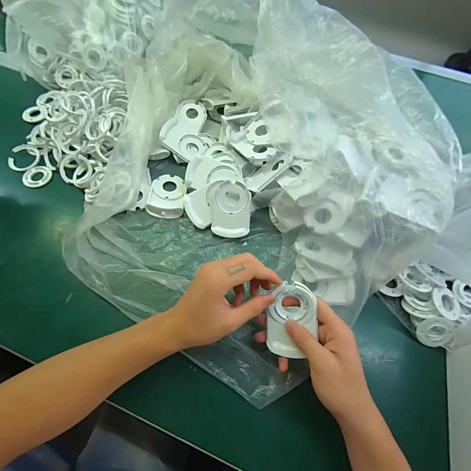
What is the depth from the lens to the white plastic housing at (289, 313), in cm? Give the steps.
Edge pixels: (292, 281), (292, 359)
Actual size parallel to the image plane ≈ 8.8 cm
Size in pixels = 359 - 281 = 78 px
Focal length ≈ 260 px
Distance = focal length * actual size / size in pixels = 260 * 8.8 / 78 = 29.3 cm
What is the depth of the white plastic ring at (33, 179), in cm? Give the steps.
Edge pixels: (22, 177), (52, 177)
Actual size parallel to the image plane ≈ 5.1 cm
Size in pixels = 52 - 22 = 30 px
Distance = focal length * actual size / size in pixels = 260 * 5.1 / 30 = 44.2 cm
